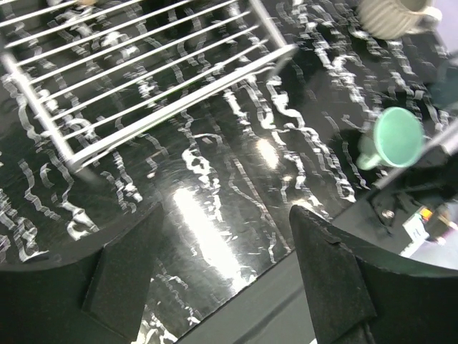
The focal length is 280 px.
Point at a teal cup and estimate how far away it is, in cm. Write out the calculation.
Location: (393, 143)
Edges: (361, 138), (424, 138)
Size in the image = 424 − 361 = 63 px
Actual size ≈ 9.4 cm
Depth = focal length × actual size / size in the image = 280 × 9.4 / 63 = 41.8 cm
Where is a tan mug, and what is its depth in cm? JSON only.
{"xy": [387, 19], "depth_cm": 45.6}
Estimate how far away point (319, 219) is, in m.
0.116
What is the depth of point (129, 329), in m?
0.102
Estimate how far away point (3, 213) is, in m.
0.316
